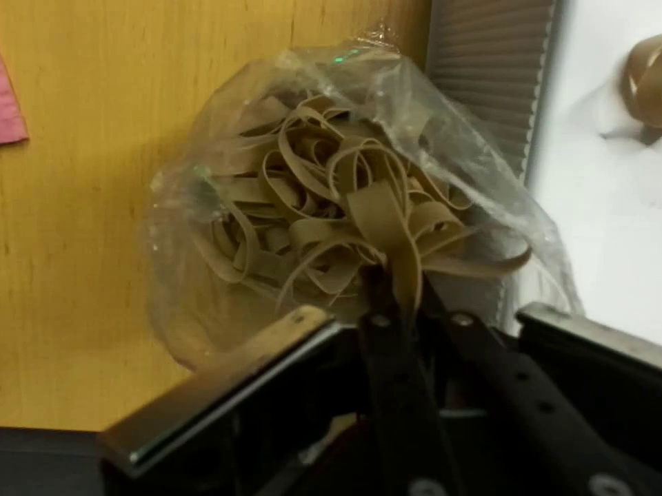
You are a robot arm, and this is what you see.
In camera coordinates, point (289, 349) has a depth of 11.2 centimeters.
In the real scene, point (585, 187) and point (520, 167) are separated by 3.0 centimeters, point to point.
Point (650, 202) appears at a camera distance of 23.4 centimeters.
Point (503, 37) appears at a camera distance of 24.0 centimeters.
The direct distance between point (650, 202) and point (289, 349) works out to 20.0 centimeters.
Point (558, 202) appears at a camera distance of 22.8 centimeters.
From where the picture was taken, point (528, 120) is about 21.9 centimeters away.
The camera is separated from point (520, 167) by 22.5 centimeters.
